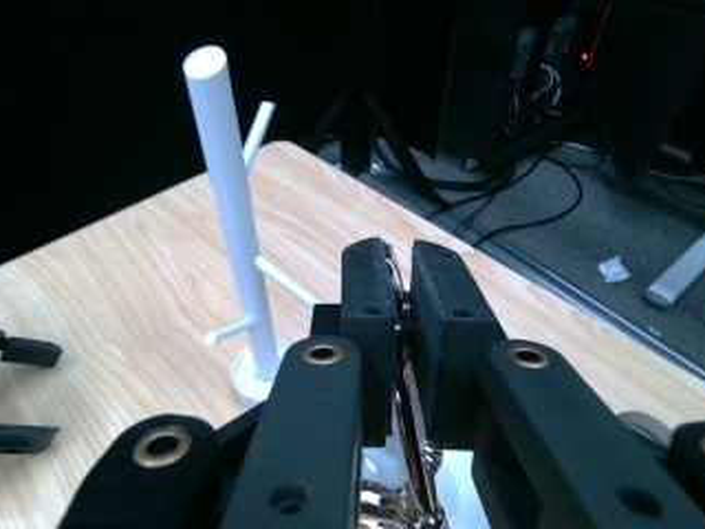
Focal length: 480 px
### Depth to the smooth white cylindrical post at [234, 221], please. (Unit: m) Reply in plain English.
The estimated depth of the smooth white cylindrical post at [234, 221] from the camera is 0.27 m.

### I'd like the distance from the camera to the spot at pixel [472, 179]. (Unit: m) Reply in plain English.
From where the picture was taken, the spot at pixel [472, 179] is about 1.67 m away.

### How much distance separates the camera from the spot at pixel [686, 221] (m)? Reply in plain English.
The camera's distance to the spot at pixel [686, 221] comes out to 1.50 m.

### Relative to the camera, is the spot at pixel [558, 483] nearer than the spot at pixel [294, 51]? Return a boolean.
True

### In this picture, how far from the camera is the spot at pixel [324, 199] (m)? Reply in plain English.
The camera's distance to the spot at pixel [324, 199] comes out to 0.57 m.

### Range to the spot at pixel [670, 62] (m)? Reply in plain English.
By my estimate, the spot at pixel [670, 62] is 1.23 m from the camera.

